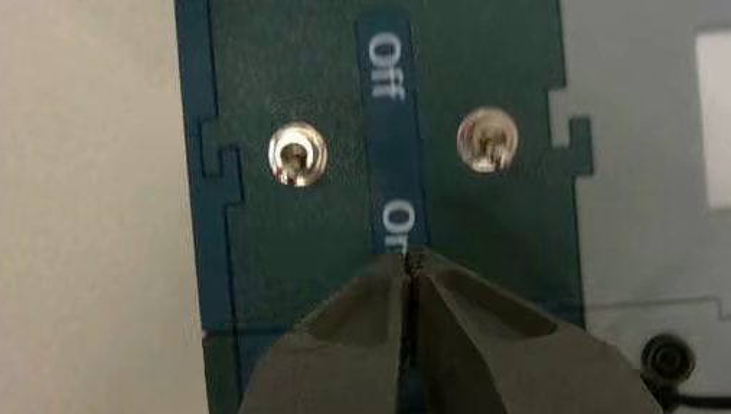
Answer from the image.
1. If you measured straight from point 167,277 to point 492,408 with a ruler, what would you get?
They're about 0.21m apart.
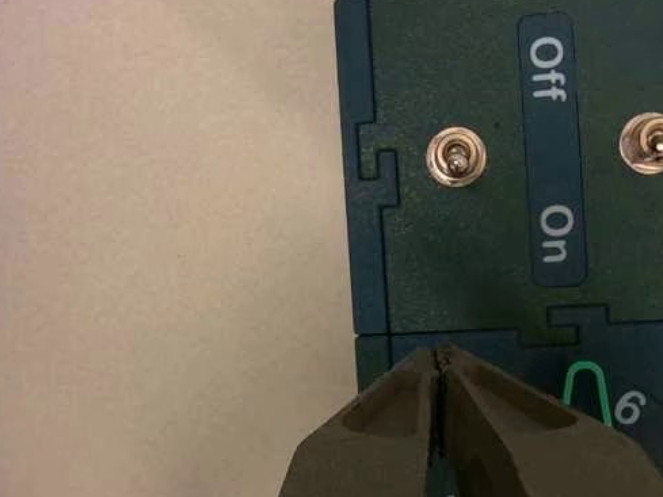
2. If you measured straight from point 513,69 to point 328,332 with a ruler, what would you get?
They're about 0.14m apart.
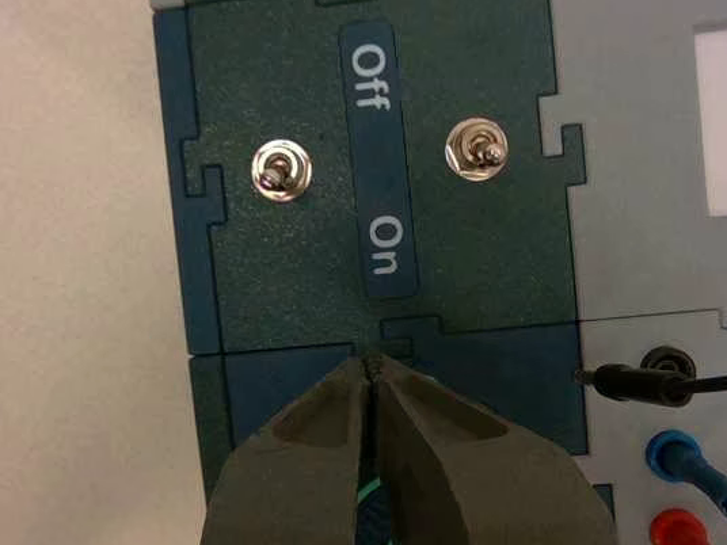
3. If you measured straight from point 361,217 to point 468,185 with a ruler, what would you get?
They're about 0.03m apart.
